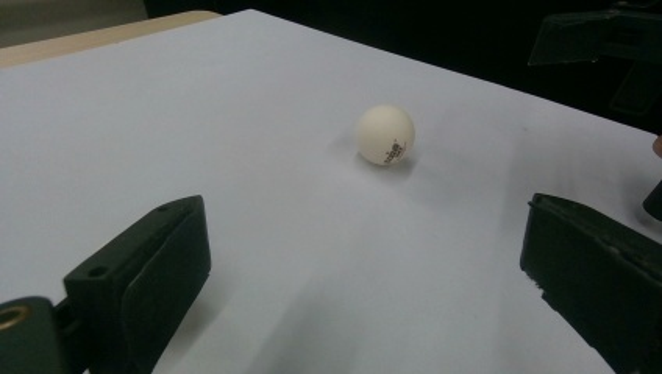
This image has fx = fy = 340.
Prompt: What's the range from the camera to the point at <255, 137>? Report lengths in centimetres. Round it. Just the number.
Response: 24

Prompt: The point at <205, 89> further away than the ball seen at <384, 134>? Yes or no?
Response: yes

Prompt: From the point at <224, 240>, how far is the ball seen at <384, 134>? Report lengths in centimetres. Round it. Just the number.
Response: 11

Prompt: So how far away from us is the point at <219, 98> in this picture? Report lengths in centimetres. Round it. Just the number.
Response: 28

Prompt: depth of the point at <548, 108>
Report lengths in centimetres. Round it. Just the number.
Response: 34

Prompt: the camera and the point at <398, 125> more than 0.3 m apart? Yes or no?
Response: no

